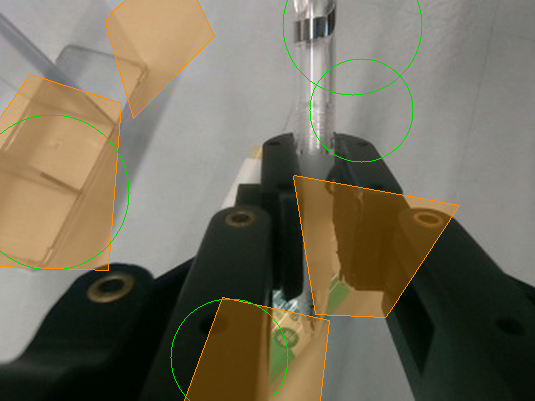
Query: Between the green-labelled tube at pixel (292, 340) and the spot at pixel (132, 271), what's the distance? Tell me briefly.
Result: Around 8.8 centimeters.
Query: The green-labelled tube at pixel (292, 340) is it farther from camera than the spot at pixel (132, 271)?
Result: Yes.
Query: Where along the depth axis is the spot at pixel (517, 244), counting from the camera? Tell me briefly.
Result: 16.1 centimeters.
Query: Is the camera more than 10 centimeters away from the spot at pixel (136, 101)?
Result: Yes.
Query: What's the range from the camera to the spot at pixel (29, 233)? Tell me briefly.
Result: Estimated at 19.1 centimeters.
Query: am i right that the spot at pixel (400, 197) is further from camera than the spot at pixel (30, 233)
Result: No.
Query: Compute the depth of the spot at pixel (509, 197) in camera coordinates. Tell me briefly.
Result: It's 16.8 centimeters away.
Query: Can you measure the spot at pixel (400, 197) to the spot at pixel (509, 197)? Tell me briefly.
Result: It comes to 12.1 centimeters.
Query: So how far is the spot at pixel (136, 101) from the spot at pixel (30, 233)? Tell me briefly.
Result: roughly 8.8 centimeters
